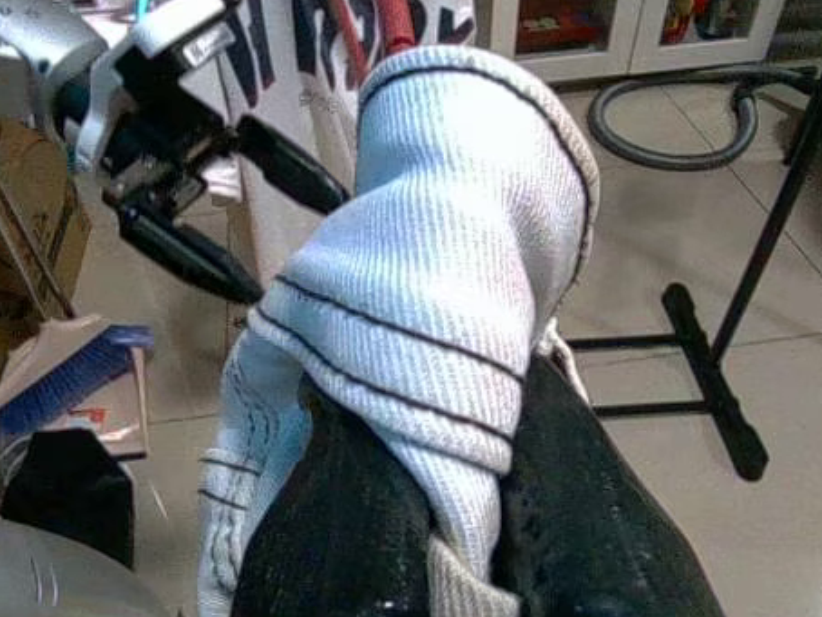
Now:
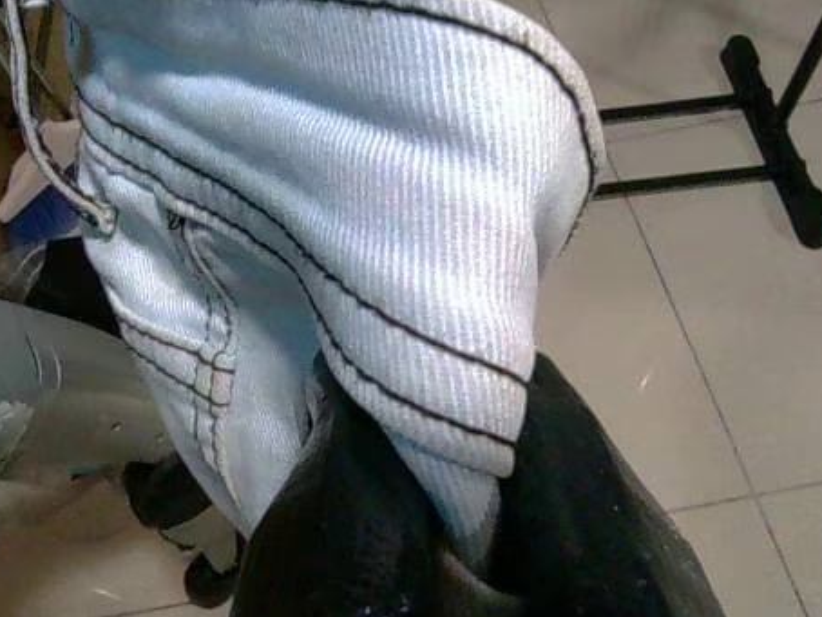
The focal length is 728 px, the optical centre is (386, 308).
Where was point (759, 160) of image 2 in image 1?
[698, 395]
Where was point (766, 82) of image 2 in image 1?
[701, 325]
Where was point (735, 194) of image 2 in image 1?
[679, 425]
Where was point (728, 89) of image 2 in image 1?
[669, 329]
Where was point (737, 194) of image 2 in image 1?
[680, 425]
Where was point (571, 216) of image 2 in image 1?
on the gripper
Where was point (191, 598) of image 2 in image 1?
out of view
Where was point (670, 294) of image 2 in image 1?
hidden
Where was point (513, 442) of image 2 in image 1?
on the gripper
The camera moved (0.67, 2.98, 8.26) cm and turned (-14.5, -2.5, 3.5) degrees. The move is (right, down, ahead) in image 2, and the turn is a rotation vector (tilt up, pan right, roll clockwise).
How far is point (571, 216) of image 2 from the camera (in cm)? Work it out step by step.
Same point in image 1: it moves with the camera, so can't triangulate
Depth by eye ≈ 7.2 cm
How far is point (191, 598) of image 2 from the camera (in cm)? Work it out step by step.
Same point in image 1: out of view, so can't triangulate
Depth by eye ≈ 84.9 cm
